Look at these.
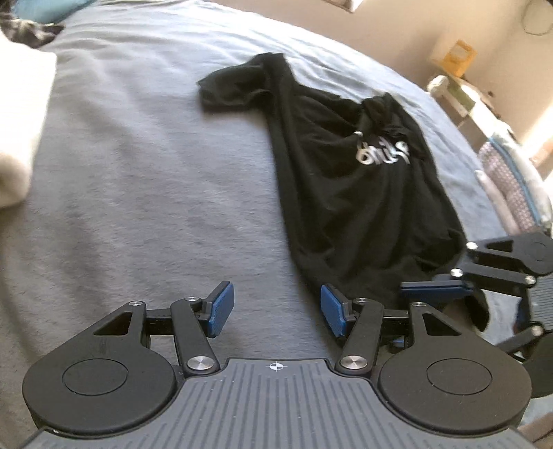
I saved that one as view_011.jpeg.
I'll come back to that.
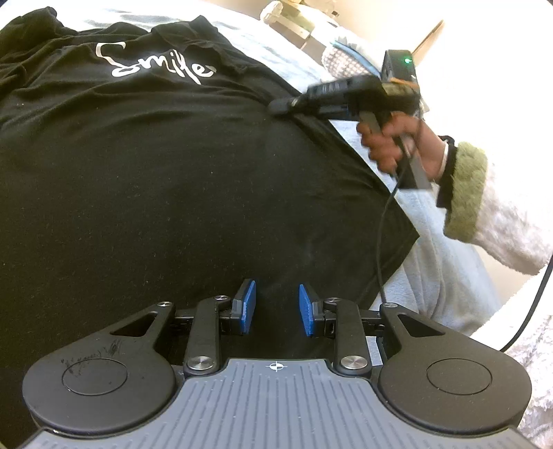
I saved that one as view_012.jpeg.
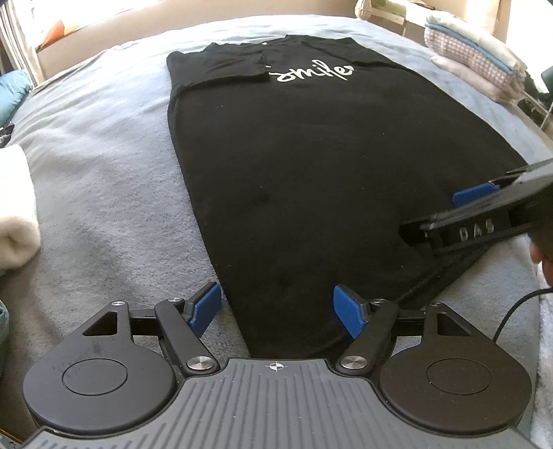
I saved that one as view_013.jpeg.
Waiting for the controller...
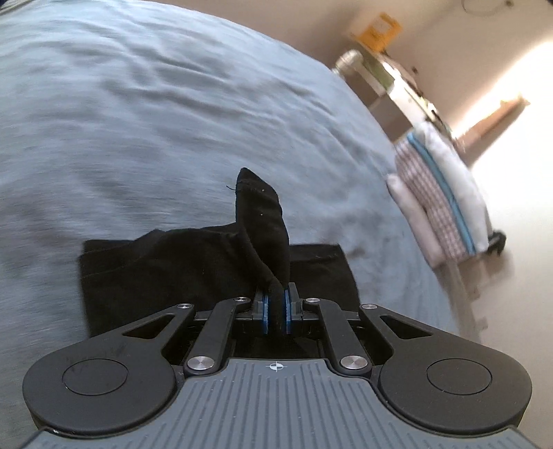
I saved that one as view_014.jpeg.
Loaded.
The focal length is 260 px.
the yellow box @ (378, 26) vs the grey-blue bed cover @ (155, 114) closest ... The grey-blue bed cover.
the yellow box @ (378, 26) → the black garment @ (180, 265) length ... 169 centimetres.
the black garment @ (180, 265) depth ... 18 centimetres.
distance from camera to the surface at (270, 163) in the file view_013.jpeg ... 22 centimetres.
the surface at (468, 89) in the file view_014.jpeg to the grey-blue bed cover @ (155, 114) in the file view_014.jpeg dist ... 179 centimetres.
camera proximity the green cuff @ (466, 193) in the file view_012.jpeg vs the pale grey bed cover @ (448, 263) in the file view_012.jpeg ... The green cuff.
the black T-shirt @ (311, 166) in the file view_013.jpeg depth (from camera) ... 22 centimetres.
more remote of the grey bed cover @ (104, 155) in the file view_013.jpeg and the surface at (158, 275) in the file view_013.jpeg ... The grey bed cover @ (104, 155) in the file view_013.jpeg.
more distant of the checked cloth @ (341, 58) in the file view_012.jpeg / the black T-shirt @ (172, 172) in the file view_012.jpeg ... The checked cloth.
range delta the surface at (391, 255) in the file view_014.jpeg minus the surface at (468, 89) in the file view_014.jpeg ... -77 centimetres.
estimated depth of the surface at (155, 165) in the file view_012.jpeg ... 16 centimetres.
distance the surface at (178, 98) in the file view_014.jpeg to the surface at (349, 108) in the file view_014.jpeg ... 53 centimetres.
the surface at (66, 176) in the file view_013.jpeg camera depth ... 21 centimetres.
